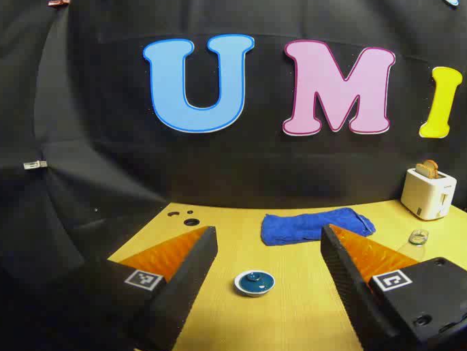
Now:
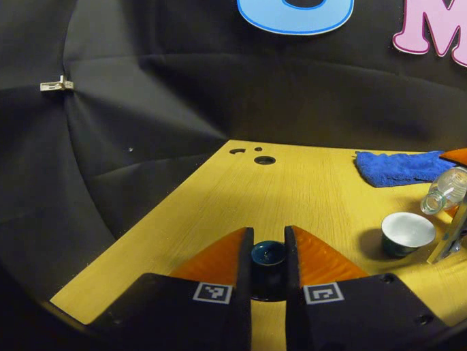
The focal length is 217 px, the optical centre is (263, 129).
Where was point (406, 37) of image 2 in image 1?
[296, 122]
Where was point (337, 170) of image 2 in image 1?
[244, 231]
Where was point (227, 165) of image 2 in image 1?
[164, 225]
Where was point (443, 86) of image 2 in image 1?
[344, 154]
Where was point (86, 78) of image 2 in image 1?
[55, 157]
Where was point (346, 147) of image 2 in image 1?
[263, 208]
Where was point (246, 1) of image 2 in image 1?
[160, 101]
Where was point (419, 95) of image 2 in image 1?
[318, 165]
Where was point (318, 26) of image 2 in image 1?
[215, 124]
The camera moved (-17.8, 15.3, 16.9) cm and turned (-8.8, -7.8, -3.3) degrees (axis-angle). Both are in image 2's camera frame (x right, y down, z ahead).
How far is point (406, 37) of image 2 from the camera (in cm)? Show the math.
Same point in image 1: (296, 122)
Lens distortion: too large to triangulate
Estimated depth ≈ 43.1 cm
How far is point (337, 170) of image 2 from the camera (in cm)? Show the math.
Same point in image 1: (244, 231)
Lens distortion: too large to triangulate
Estimated depth ≈ 51.9 cm
